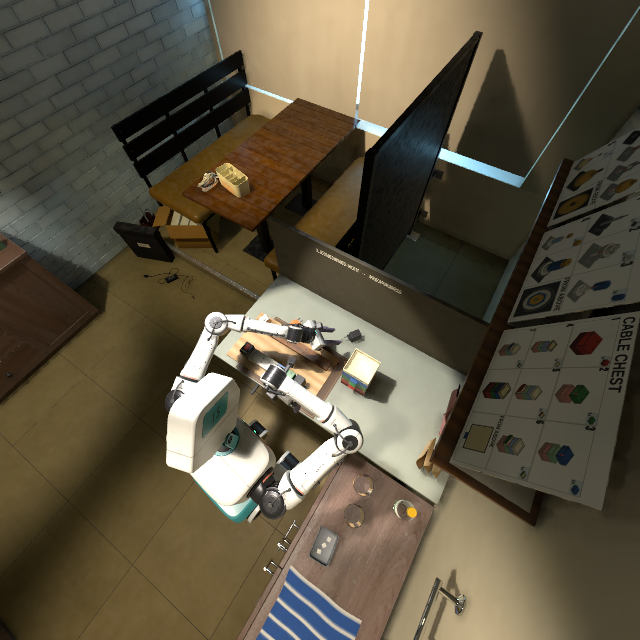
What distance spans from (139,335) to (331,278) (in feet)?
6.130

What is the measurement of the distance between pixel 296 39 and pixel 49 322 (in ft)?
9.053

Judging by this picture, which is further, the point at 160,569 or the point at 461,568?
the point at 160,569

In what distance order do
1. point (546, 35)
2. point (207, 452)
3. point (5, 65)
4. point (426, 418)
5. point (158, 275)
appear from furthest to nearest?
point (158, 275) > point (5, 65) > point (546, 35) > point (426, 418) > point (207, 452)

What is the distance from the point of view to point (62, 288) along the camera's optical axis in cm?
221.3

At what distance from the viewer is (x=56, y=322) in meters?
2.304

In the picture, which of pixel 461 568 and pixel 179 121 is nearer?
pixel 461 568

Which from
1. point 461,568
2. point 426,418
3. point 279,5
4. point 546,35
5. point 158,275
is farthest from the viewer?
point 158,275

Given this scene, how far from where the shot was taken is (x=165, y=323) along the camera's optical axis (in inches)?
101.07

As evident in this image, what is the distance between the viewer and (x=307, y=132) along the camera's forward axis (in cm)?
236.2

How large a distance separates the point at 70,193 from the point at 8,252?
2.279ft

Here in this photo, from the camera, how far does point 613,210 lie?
90.3cm

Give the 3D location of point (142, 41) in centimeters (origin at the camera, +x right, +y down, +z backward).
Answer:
(-128.8, -202.0, -225.6)

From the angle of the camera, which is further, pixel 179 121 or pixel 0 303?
pixel 179 121

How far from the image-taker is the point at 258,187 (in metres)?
2.083

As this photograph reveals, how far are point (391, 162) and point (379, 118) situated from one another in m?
1.354

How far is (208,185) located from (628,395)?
2.230m

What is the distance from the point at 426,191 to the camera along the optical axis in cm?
266.2

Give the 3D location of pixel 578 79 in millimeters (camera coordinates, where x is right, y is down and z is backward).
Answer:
(1380, -1284, -1660)

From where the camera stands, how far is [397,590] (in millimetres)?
1148

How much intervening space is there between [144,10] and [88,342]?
245.1cm

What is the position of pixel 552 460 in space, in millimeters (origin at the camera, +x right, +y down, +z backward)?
(435, 263, -582)

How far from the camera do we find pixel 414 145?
1.564 meters
